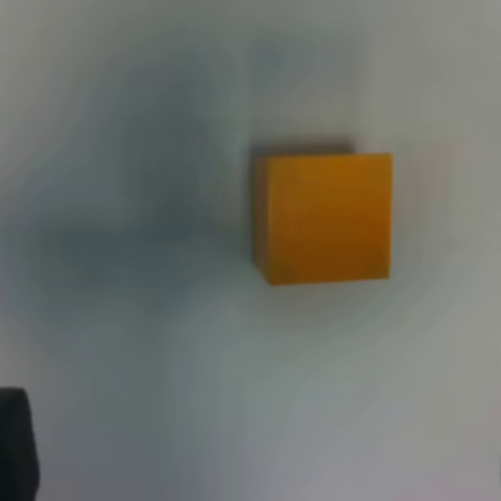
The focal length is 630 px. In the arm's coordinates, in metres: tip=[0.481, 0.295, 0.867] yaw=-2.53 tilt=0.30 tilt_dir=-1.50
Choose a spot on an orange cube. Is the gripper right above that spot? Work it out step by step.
Orange cube: at (326, 218)
Spot straight below the gripper: (213, 274)
Gap right in the image ≈ 0.038 m
Gap up in the image ≈ 0.027 m
Image right, in the arm's axes = (cos(yaw), sin(yaw)) = (cos(-2.53), sin(-2.53)) = (-0.819, -0.574)
Image up, in the arm's axes = (-sin(yaw), cos(yaw)) = (0.574, -0.819)
Move = gap right × image right + gap up × image up = 0.038 × (-0.819, -0.574) + 0.027 × (0.574, -0.819) = (-0.016, -0.044) m
Goal = tip + move = (0.481, 0.295) + (-0.016, -0.044) = (0.465, 0.251) m
Distance to move = √((-0.016)² + (-0.044)²) = 0.047 m
Lined up (within 0.02 m)? 0.047 ≥ 0.02, so no
